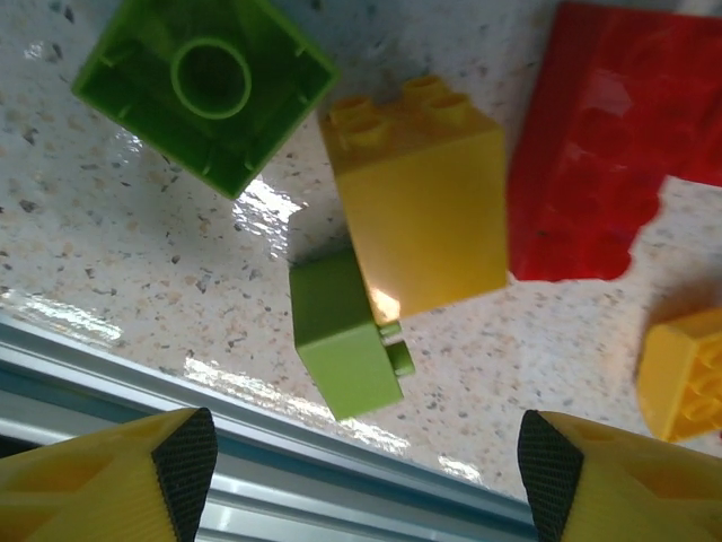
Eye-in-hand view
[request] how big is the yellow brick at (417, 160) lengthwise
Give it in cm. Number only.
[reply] 4.6
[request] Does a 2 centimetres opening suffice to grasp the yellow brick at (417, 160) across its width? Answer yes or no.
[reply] no
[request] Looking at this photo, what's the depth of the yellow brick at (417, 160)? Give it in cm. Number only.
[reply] 7.8
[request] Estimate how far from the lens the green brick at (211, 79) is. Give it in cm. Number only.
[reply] 8.6
